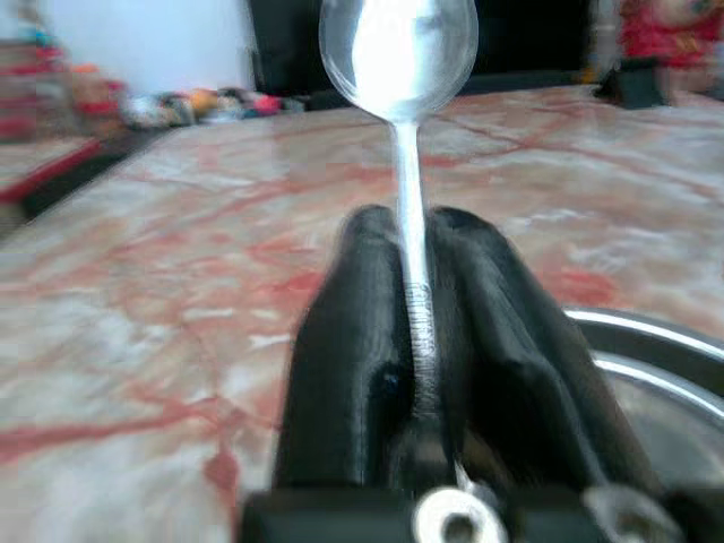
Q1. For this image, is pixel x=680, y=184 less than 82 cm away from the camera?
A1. Yes

